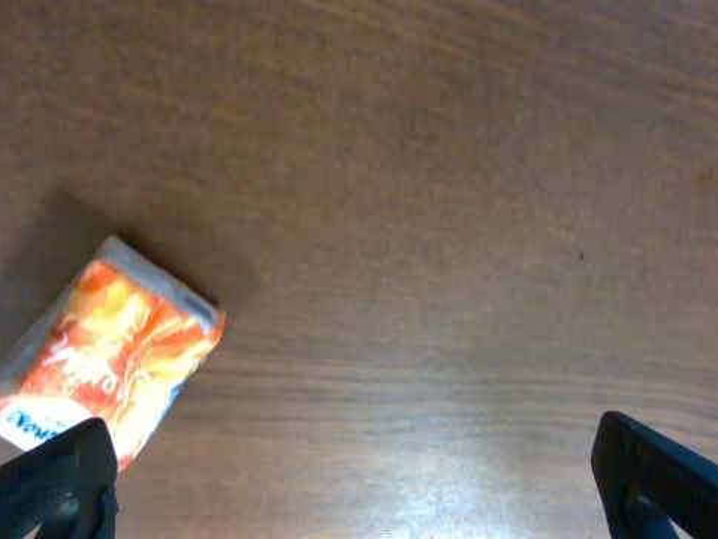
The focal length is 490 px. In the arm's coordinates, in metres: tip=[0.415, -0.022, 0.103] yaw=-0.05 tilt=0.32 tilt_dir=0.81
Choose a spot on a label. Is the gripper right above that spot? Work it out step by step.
Label: at (35, 418)
Where the gripper would land: (298, 296)
Gap right in the image ≈ -0.093 m
Gap up in the image ≈ -0.031 m
Image right, in the arm's axes = (cos(yaw), sin(yaw)) = (cos(-0.05), sin(-0.05)) = (0.999, -0.050)
Image up, in the arm's axes = (-sin(yaw), cos(yaw)) = (0.050, 0.999)
Move = gap right · image right + gap up · image up = -0.093 · (0.999, -0.050) + (-0.031) · (0.050, 0.999) = (-0.094, -0.026) m
New position = tip + move = (0.415, -0.022) + (-0.094, -0.026) = (0.321, -0.048) m
Distance to move = √((-0.094)² + (-0.026)²) = 0.098 m
Lined up (within 0.02 m)? 0.098 ≥ 0.02, so no
